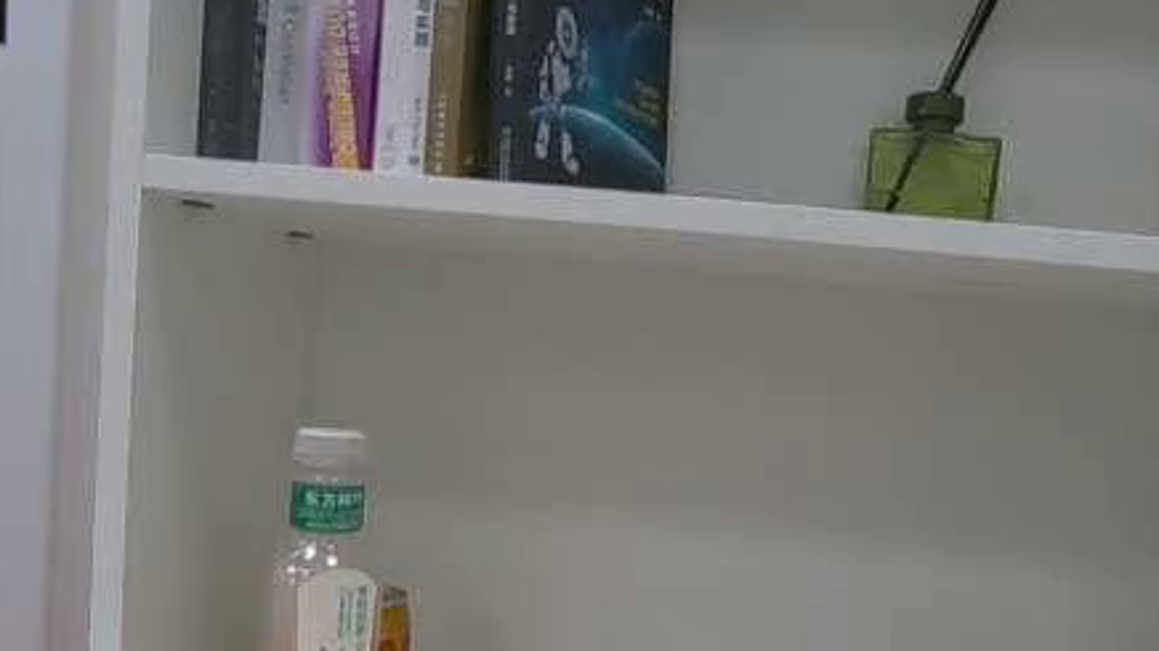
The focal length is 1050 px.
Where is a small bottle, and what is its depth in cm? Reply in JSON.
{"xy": [952, 179], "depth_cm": 71.0}
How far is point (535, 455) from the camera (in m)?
0.781
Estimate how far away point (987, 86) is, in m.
0.743
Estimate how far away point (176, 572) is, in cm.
61.6
